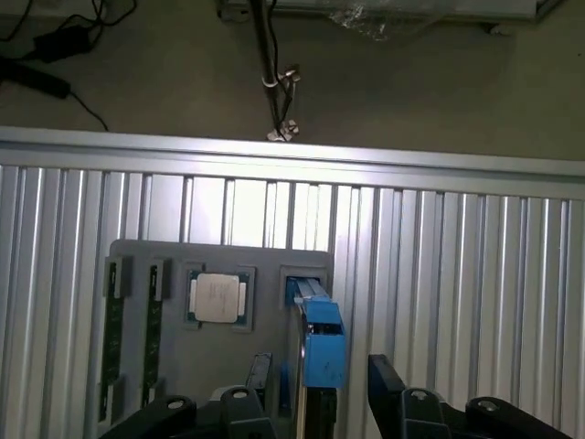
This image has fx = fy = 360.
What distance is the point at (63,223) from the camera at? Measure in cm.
Close to 33.6 centimeters.

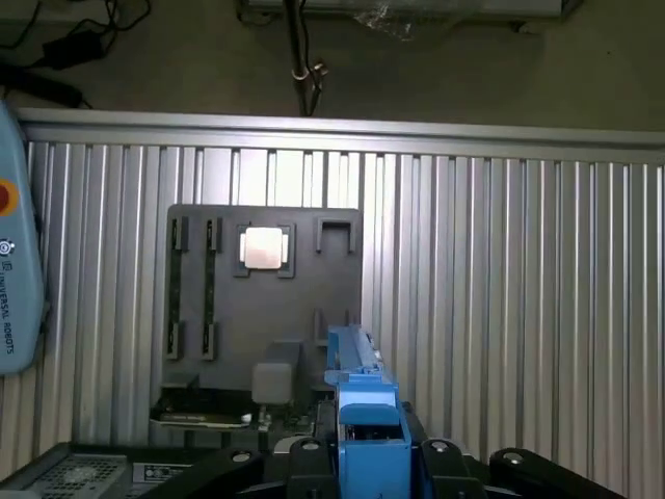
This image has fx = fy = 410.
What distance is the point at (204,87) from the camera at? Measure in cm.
Close to 127.2 centimeters.

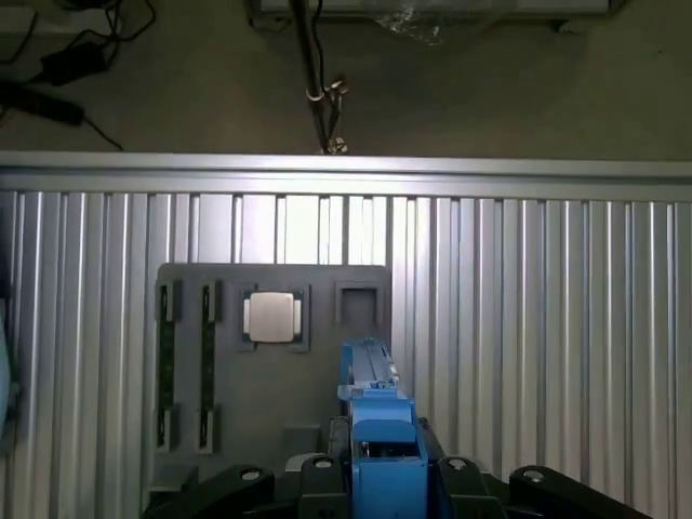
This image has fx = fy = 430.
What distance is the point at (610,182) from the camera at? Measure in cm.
Close to 39.6 centimeters.

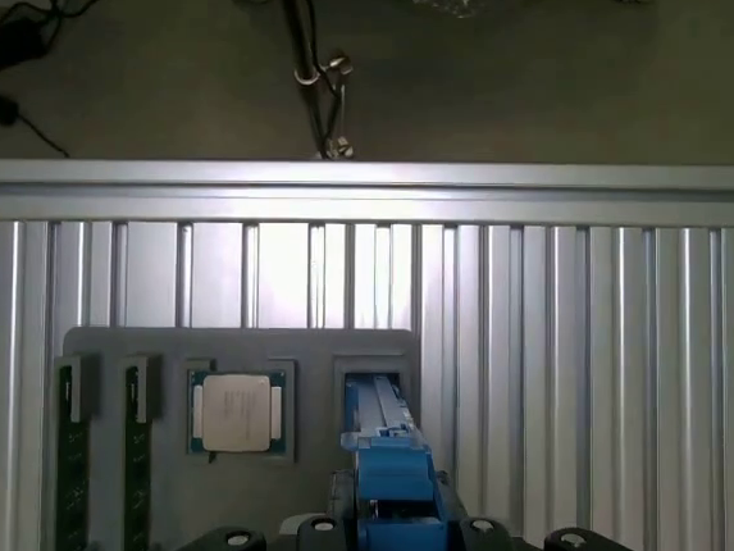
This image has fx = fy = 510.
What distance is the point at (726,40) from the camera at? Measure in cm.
Close to 119.8 centimeters.

